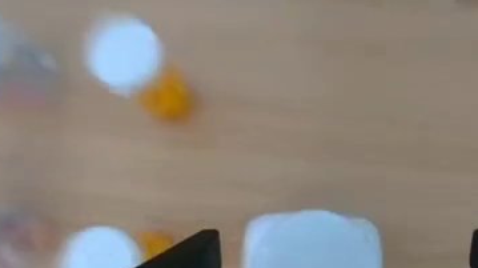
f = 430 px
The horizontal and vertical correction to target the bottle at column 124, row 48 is 7cm to the left and 5cm up.
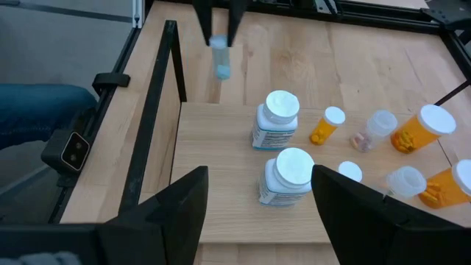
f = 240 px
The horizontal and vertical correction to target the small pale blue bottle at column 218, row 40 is 4cm to the left and 6cm up.
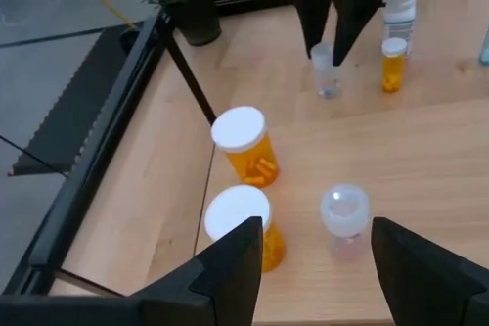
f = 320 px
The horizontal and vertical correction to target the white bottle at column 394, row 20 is 12cm to the right and 11cm up.
